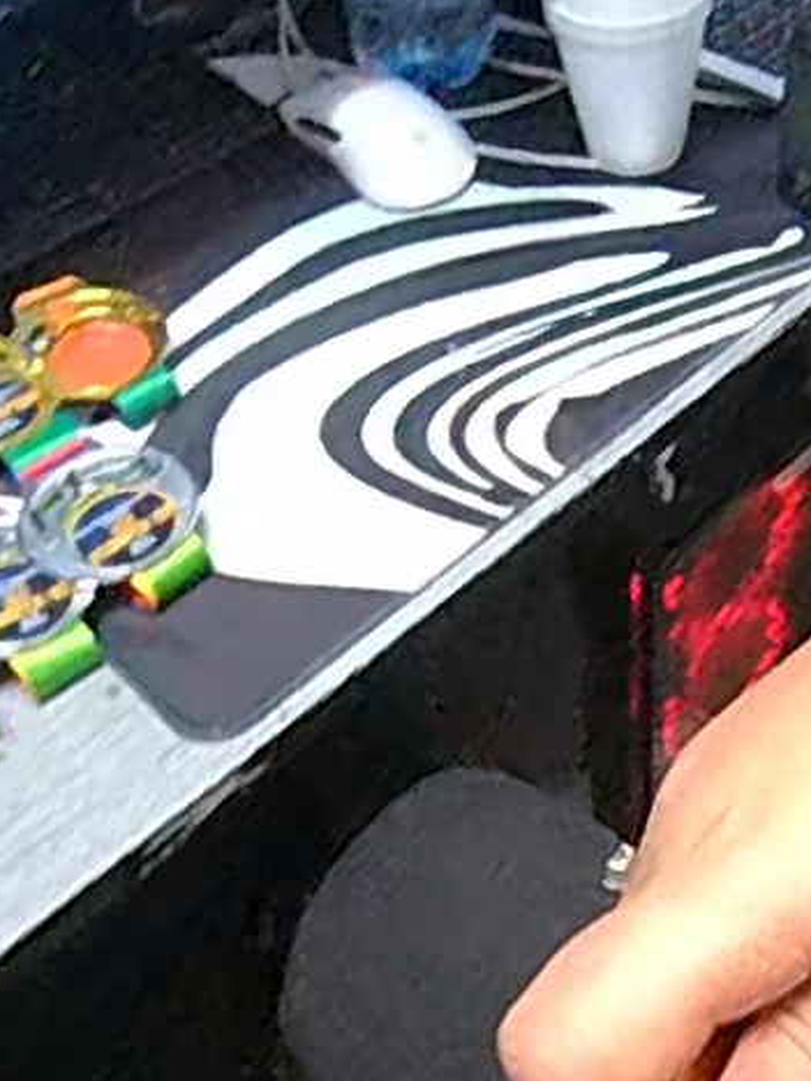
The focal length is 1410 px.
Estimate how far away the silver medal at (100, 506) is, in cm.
52.4
